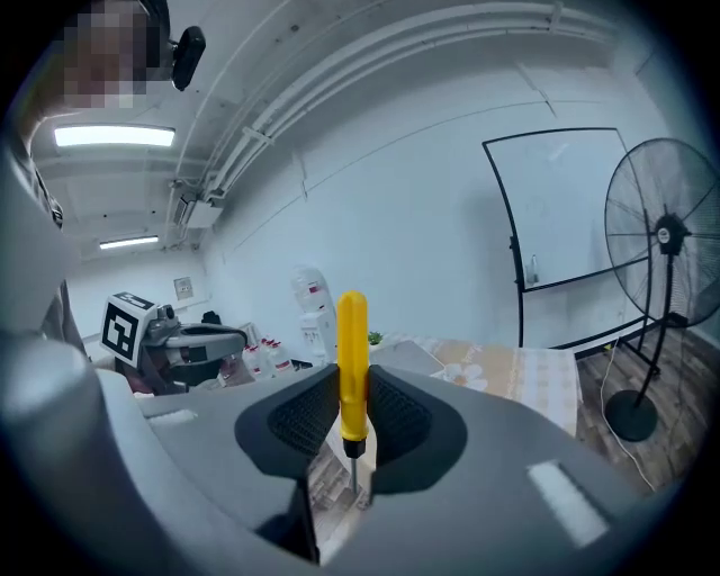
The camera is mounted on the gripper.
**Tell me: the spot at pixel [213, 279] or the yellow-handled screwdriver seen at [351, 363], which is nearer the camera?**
yellow-handled screwdriver seen at [351, 363]

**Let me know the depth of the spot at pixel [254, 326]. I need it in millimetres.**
2693

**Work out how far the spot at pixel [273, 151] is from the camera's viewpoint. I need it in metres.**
1.710

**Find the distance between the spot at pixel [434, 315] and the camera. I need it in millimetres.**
1276

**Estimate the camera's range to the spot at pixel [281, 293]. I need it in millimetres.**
2095

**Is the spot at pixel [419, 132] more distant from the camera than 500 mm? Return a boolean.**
true

